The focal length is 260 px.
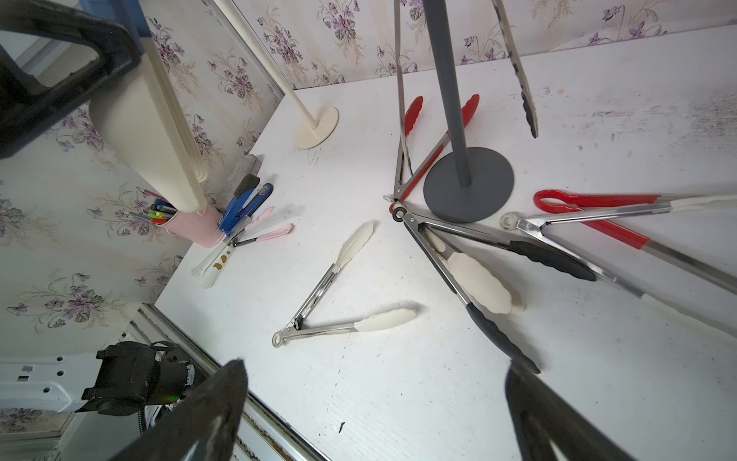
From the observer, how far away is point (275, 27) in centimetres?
72.1

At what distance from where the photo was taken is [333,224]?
1.686 feet

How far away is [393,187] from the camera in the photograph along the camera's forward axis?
1.612 ft

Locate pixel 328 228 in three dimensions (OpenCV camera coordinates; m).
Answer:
(-0.085, 0.000, 0.515)

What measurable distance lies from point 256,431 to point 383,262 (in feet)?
1.003

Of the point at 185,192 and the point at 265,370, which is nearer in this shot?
the point at 185,192

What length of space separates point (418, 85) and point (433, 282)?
44.0 cm

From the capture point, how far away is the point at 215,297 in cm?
56.4

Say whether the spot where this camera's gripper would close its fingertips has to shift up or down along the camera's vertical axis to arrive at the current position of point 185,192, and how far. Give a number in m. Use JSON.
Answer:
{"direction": "up", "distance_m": 0.076}

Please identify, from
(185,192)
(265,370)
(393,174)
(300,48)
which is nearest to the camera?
(185,192)

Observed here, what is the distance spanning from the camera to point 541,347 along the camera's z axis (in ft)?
0.965

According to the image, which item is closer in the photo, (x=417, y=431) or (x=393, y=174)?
(x=417, y=431)

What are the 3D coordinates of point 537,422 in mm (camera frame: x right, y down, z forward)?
(47, 51, 73)

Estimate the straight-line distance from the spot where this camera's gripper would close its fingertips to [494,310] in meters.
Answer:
0.247

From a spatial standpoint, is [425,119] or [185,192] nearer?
[185,192]

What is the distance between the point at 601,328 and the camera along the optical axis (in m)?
0.280

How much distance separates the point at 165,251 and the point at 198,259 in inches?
5.08

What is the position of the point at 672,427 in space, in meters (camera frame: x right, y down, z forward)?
(0.269, 0.165, 0.231)

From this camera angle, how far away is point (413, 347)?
1.153 ft

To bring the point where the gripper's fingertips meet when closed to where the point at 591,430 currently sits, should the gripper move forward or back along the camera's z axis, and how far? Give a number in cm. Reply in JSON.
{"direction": "back", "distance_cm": 3.3}

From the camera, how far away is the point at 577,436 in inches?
2.48

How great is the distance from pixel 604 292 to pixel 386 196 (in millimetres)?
326

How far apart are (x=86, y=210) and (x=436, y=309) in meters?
0.760

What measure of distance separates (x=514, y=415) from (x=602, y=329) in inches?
11.15

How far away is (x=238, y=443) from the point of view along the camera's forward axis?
0.395m

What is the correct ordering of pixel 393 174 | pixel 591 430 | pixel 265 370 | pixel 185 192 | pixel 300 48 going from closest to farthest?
pixel 591 430, pixel 185 192, pixel 265 370, pixel 393 174, pixel 300 48

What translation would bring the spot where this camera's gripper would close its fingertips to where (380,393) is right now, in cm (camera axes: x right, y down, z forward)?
(1.1, 15.3, 24.8)
